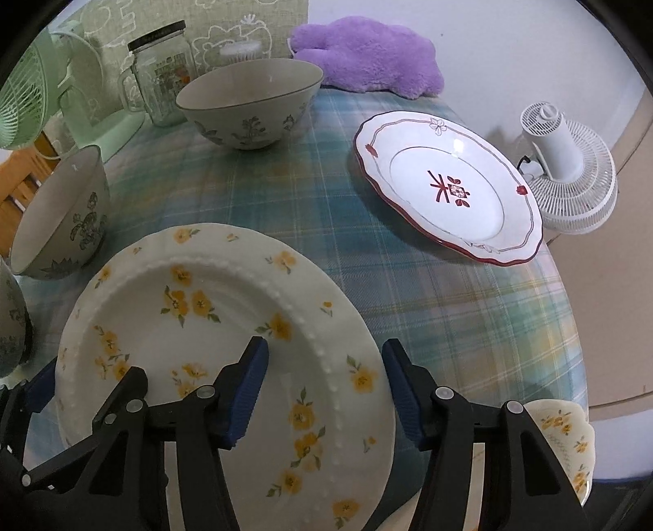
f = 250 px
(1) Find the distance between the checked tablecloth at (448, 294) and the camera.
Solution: The camera is separated from the checked tablecloth at (448, 294) by 15.5 centimetres.
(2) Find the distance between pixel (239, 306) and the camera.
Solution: The camera is separated from pixel (239, 306) by 12.5 centimetres.
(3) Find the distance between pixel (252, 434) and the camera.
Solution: The camera is separated from pixel (252, 434) by 10.8 centimetres.
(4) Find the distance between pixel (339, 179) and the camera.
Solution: The camera is separated from pixel (339, 179) by 19.2 centimetres.
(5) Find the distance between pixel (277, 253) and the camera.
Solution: The camera is separated from pixel (277, 253) by 12.3 centimetres.
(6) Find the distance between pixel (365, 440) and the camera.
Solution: The camera is separated from pixel (365, 440) by 8.9 centimetres.
